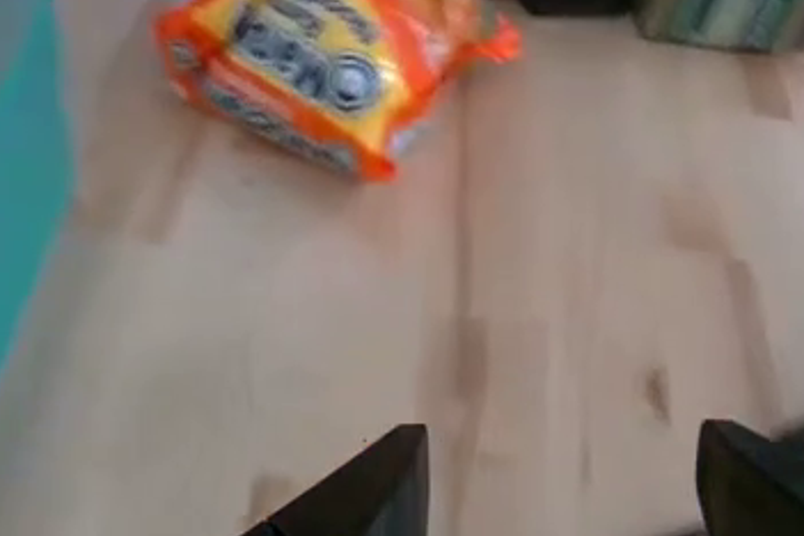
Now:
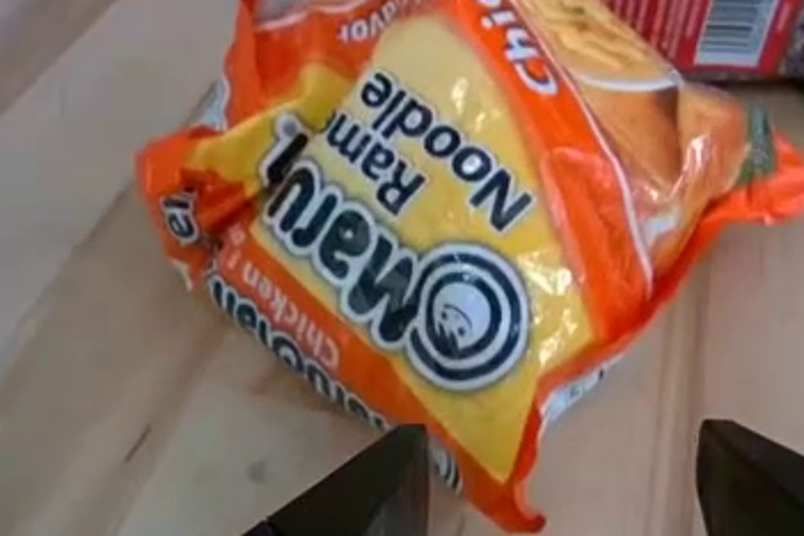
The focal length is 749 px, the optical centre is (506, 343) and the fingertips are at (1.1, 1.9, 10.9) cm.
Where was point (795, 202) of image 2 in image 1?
[512, 51]
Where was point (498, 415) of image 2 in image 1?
[372, 127]
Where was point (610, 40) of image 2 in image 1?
out of view
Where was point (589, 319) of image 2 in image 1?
[410, 86]
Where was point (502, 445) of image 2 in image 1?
[376, 140]
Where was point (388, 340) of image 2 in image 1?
[316, 99]
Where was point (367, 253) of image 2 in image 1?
[301, 59]
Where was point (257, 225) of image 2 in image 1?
[232, 53]
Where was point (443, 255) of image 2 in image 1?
[339, 56]
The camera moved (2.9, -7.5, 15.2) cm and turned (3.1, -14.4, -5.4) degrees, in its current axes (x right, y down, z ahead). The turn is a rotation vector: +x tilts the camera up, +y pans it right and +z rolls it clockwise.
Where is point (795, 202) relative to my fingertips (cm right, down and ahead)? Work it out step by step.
Same point in image 1: (512, 51)
Lens distortion: small
With the camera's turn undone = (512, 51) rotated by (-3.1, 14.4, 5.4) degrees = (729, 97)
Shift in y = 97 − 202 = -105 px
Pixels from centre = 97 − 343 = -246 px
Depth = (focal length × move down − pixels from centre × move ahead) ÷ shift = (749 × (-7.5) − (-246) × 15.2) ÷ (-105) = (-5617.5 − (-3739.2)) ÷ (-105) = -1878.3 ÷ (-105) = 17.9 cm
Right of the camera = (x − centre x) × depth ÷ focal length = (795 − 506) × 17.9 ÷ 749 = 6.9 cm
Down from the camera = (y − centre y) × depth ÷ focal length = (202 − 343) × 17.9 ÷ 749 = -3.4 cm
Offset = (right, down, depth) − fingertips = (6.9, -3.4, 17.9) − (1.1, 1.9, 10.9) = (5.8, -5.3, 7.0) cm
Between the fingers? no
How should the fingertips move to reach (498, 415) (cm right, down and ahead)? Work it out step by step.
Same point in image 1: (372, 127)
Lens distortion: small
With the camera's turn undone = (372, 127) rotated by (-3.1, 14.4, 5.4) degrees = (581, 170)
Shift in y = 170 − 415 = -245 px
Pixels from centre = 170 − 343 = -173 px
Depth = (focal length × move down − pixels from centre × move ahead) ÷ shift = (749 × (-7.5) − (-173) × 15.2) ÷ (-245) = (-5617.5 − (-2629.6)) ÷ (-245) = -2987.9 ÷ (-245) = 12.2 cm
Right of the camera = (x − centre x) × depth ÷ focal length = (498 − 506) × 12.2 ÷ 749 = -0.1 cm
Down from the camera = (y − centre y) × depth ÷ focal length = (415 − 343) × 12.2 ÷ 749 = 1.2 cm
Offset = (right, down, depth) − fingertips = (-0.1, 1.2, 12.2) − (1.1, 1.9, 10.9) = (-1.2, -0.7, 1.3) cm
Between the fingers? maybe
